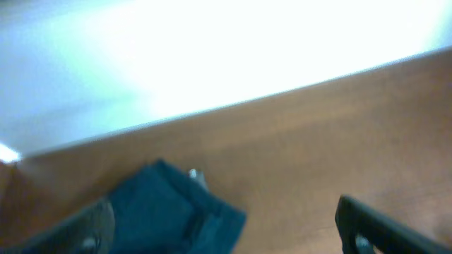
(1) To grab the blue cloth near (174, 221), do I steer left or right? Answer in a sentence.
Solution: Compared with the jaws, the blue cloth is off to the left.
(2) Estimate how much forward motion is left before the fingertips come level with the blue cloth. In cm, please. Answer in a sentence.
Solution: The axial distance from the jaws to the blue cloth is 23.6 centimetres.
